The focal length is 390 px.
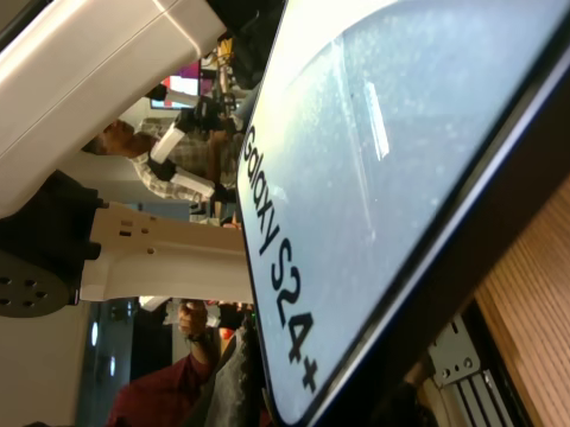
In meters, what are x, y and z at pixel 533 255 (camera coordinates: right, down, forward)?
(0.210, 0.036, 0.325)

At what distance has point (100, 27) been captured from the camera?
169 mm

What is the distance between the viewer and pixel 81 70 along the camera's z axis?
0.587 feet

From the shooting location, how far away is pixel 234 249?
31.5 centimetres

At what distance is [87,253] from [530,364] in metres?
0.36

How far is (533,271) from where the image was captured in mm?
325

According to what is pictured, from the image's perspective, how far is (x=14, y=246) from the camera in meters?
0.23

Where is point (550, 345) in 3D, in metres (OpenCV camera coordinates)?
(0.214, 0.107, 0.310)

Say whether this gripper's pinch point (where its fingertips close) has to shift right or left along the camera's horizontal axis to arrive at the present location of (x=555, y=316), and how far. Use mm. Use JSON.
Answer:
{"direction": "right", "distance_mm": 216}

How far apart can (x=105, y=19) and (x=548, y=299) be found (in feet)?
1.19

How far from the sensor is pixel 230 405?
0.210ft

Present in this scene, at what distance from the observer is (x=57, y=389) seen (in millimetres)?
3497

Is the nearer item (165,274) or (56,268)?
(56,268)

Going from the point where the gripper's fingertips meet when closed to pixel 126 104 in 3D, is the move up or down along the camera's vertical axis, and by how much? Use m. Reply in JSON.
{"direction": "up", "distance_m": 0.091}

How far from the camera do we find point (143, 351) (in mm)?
3839

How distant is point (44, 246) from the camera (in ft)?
0.81

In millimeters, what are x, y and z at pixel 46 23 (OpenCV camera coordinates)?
(-105, -84, 167)

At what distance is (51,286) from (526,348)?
1.239 ft

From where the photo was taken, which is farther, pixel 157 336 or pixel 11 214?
pixel 157 336

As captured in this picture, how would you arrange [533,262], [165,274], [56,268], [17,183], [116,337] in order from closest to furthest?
1. [17,183]
2. [56,268]
3. [165,274]
4. [533,262]
5. [116,337]

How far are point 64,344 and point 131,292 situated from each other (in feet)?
13.59

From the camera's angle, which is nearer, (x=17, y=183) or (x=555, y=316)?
(x=17, y=183)

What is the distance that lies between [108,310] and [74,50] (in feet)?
14.16

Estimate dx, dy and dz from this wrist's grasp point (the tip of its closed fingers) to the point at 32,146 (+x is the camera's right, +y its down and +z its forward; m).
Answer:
(-0.131, -0.070, 0.104)

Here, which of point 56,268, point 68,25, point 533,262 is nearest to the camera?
point 68,25

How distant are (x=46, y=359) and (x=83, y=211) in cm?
415.7

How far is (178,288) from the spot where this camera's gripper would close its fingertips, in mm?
232
